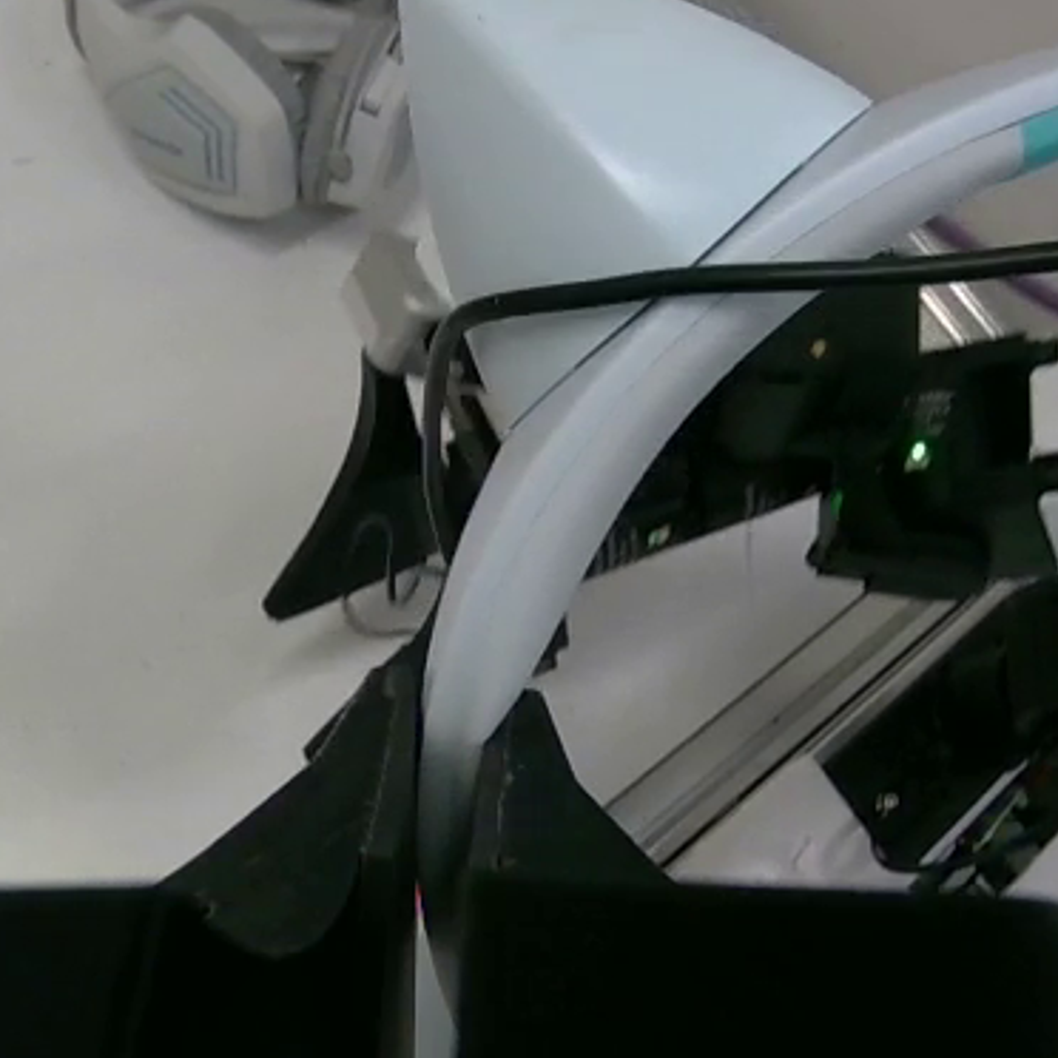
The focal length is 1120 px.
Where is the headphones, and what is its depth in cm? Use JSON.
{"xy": [231, 24], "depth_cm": 54.4}
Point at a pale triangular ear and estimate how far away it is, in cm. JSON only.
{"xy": [604, 123], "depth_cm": 10.6}
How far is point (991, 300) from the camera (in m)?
0.73
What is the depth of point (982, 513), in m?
0.35
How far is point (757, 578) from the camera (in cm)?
63.4
